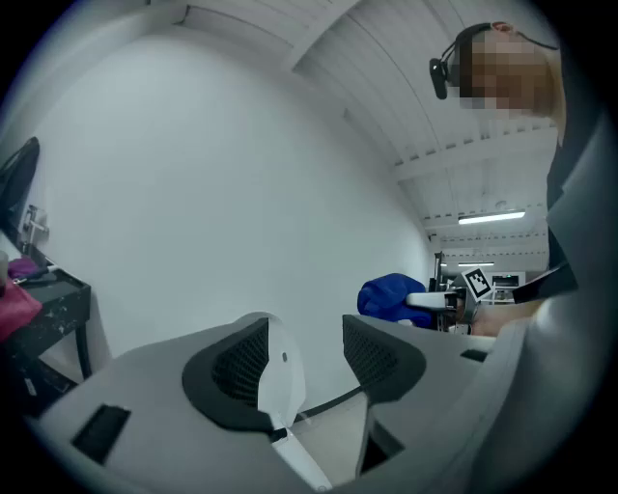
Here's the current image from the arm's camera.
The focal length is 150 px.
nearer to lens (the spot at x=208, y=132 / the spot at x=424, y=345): The spot at x=424, y=345
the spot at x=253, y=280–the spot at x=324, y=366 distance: 599 millimetres
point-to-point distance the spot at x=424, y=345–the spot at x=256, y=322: 92 millimetres
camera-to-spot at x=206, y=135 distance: 439 millimetres
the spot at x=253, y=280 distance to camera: 513 millimetres
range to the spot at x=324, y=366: 639 millimetres
